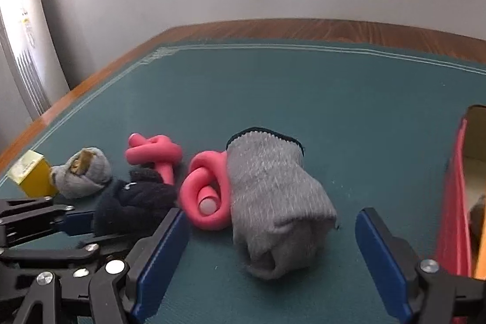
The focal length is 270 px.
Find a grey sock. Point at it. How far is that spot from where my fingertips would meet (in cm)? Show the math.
Where the fingertips would meet: at (273, 215), depth ≈ 12.9 cm
Grey sock: at (277, 201), depth ≈ 13.4 cm
Forward = object depth − fingertip depth = 13.4 − 12.9 = 0.5 cm
Right of the fingertips ≈ 0.2 cm
Down from the fingertips ≈ -0.6 cm
Total distance = √(forward² + right² + down²) = √(0.5² + 0.2² + (-0.6)²) = 0.8 cm
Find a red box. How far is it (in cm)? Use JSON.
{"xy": [452, 213], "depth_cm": 12.7}
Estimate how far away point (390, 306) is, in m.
0.067
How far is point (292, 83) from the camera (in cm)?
33.9
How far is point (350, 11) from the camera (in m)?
0.571
